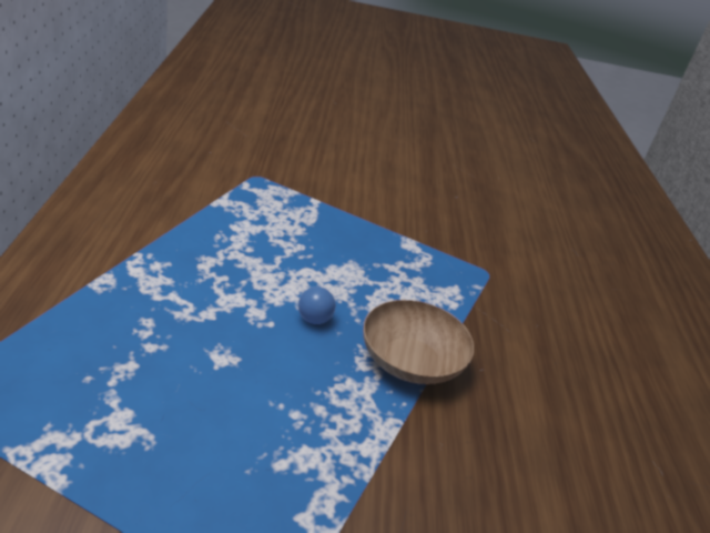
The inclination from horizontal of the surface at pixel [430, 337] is 30°.
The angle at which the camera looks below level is 35°.
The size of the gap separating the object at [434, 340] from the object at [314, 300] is 3.6 cm.
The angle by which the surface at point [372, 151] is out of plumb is 90°.
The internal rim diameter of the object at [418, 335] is 11.1 cm.
